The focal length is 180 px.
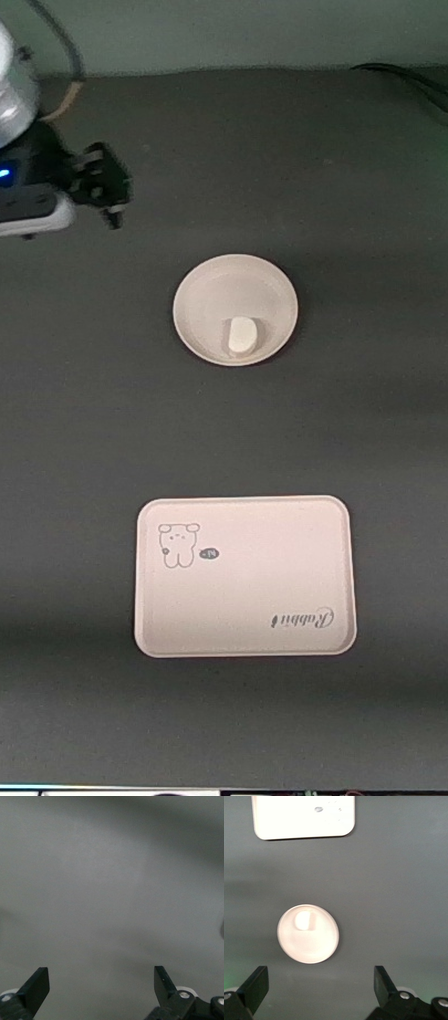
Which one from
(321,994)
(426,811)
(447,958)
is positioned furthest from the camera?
(321,994)

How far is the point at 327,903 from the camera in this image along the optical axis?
57.5cm

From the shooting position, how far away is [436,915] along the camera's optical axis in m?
0.544

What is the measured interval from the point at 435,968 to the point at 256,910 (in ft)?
1.997

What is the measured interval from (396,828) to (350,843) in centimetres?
13.3

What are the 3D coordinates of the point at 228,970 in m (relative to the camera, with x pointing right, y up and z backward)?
(-0.403, -0.235, -0.660)

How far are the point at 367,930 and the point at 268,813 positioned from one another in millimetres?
474

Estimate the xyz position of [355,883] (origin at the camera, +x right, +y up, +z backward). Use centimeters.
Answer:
(5.8, 7.6, -55.3)

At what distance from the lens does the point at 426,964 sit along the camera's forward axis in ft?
1.883

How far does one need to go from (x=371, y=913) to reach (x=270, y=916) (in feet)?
1.099

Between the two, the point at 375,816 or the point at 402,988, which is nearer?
the point at 375,816

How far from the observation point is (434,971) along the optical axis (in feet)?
1.886

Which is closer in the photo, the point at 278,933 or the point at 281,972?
the point at 278,933

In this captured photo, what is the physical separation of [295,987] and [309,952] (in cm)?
15.5

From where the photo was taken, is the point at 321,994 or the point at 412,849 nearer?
the point at 412,849

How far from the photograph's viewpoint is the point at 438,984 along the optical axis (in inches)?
22.87

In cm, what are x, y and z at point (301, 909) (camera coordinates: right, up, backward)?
(-10.9, -0.5, -56.8)

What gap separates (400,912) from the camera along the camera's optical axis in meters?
0.554

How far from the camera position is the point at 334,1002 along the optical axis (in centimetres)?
63.3

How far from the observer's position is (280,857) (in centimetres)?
56.4

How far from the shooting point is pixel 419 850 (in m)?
0.517

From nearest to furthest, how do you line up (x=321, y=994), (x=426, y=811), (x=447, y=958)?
(x=426, y=811) → (x=447, y=958) → (x=321, y=994)

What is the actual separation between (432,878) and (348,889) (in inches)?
9.58
